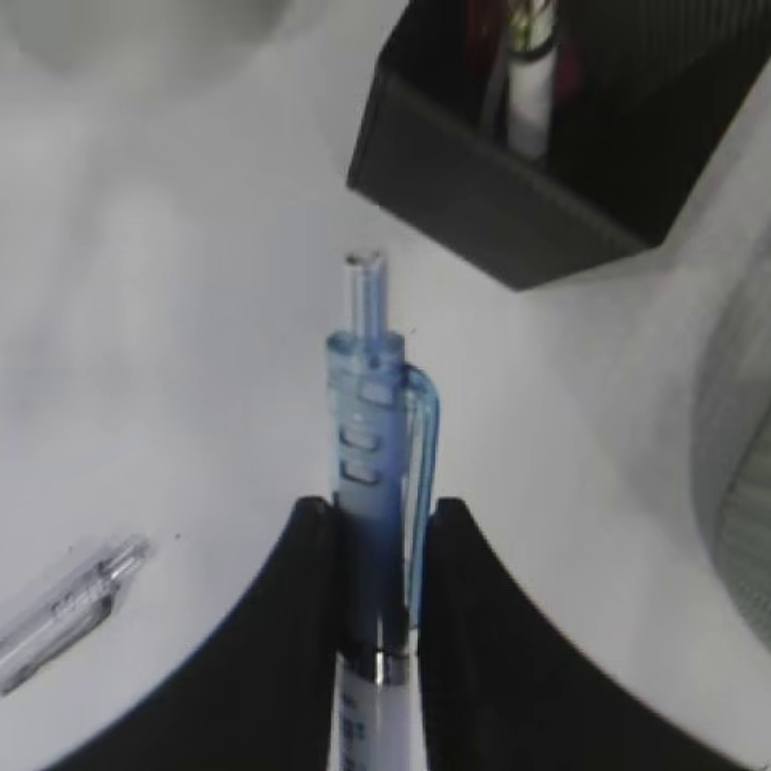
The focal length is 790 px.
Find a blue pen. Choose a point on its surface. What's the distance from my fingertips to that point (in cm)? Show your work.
Where the fingertips would meet: at (373, 520), depth: about 12.1 cm
Blue pen: at (384, 400), depth: about 10.5 cm
Forward = object depth - fingertip depth = 10.5 - 12.1 = -1.6 cm
Right of the fingertips: about 0.2 cm
Down from the fingertips: about -1.9 cm
Distance = sqrt(forward^2 + right^2 + down^2) = sqrt((-1.6)^2 + 0.2^2 + (-1.9)^2) = 2.5 cm
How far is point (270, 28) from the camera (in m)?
0.266
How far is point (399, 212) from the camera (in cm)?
26.0
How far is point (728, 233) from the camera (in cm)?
28.1
